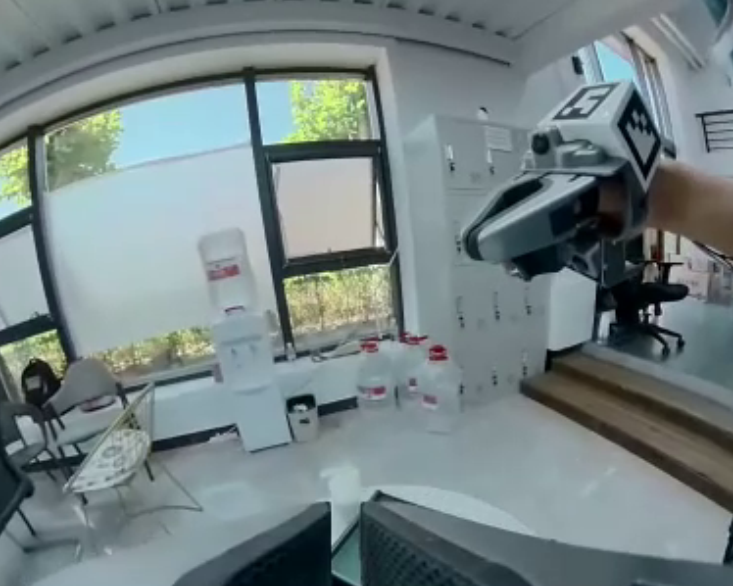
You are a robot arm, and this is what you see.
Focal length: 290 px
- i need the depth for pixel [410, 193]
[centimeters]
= 260.4
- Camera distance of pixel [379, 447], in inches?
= 72.7
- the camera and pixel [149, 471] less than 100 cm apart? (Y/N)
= N
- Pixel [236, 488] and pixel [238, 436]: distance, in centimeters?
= 65.3
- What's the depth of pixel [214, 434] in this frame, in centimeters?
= 207.7
